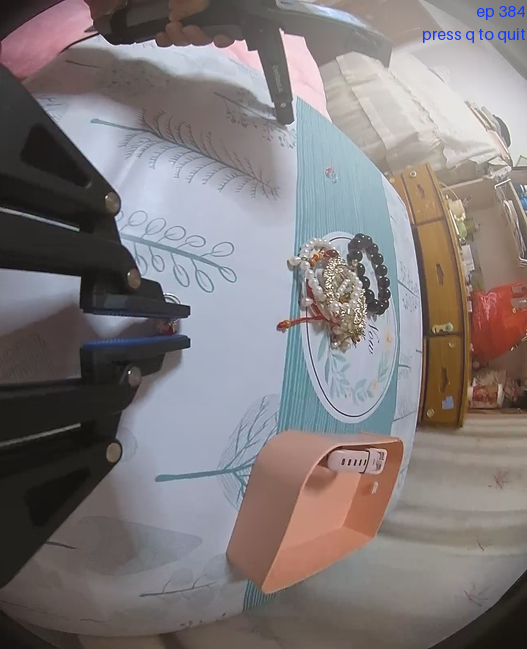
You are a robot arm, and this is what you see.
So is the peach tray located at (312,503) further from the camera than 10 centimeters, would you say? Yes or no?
Yes.

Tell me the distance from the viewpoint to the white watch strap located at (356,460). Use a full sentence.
Looking through the camera, the white watch strap located at (356,460) is about 14.3 centimeters away.

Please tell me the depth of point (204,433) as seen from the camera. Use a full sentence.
Relative to the camera, point (204,433) sits at a depth of 13.6 centimeters.

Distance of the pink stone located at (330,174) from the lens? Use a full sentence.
From the lens, the pink stone located at (330,174) is about 24.8 centimeters away.

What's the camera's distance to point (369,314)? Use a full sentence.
Seen from the camera, point (369,314) lies at a depth of 25.9 centimeters.

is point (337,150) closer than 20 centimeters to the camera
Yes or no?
No.

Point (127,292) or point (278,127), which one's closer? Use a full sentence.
Checking point (278,127) against point (127,292), the one with less depth is point (127,292).

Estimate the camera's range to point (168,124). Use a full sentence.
Measured from the camera, point (168,124) is 13.3 centimeters away.

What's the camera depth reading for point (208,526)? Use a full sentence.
The range from the camera to point (208,526) is 12.8 centimeters.

